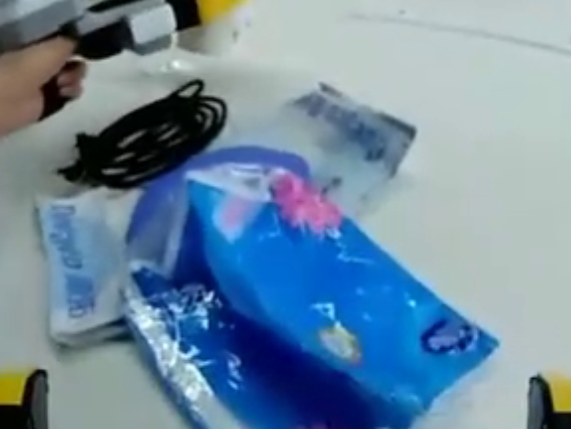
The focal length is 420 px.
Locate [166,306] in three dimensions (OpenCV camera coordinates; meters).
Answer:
(-0.051, 0.040, 0.172)

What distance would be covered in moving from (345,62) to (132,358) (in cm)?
29.1

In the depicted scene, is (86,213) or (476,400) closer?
(476,400)

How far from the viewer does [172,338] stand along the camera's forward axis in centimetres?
16.6

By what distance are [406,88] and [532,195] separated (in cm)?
13.8

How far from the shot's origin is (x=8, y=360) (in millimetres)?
180

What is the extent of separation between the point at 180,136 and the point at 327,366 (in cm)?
19.1

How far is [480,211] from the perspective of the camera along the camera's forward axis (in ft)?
0.68

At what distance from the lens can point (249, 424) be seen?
143 millimetres

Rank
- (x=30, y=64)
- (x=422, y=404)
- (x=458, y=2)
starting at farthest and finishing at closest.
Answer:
1. (x=458, y=2)
2. (x=30, y=64)
3. (x=422, y=404)

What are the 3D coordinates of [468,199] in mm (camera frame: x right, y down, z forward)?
(100, -7, 214)

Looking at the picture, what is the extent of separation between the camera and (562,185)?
20.8 cm

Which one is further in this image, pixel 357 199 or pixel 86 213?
pixel 86 213

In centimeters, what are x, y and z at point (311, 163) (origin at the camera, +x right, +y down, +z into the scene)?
(1.5, -2.9, 23.9)

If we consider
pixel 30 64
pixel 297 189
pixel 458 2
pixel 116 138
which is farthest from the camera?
pixel 458 2

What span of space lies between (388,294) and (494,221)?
8.1cm

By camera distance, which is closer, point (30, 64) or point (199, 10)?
point (30, 64)

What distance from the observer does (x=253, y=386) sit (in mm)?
152

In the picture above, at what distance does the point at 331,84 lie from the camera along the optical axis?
32.2 centimetres

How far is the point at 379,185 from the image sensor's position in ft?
0.71

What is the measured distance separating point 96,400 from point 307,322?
10.6 cm

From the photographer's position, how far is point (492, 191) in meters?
0.21

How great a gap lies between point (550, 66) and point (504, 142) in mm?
141
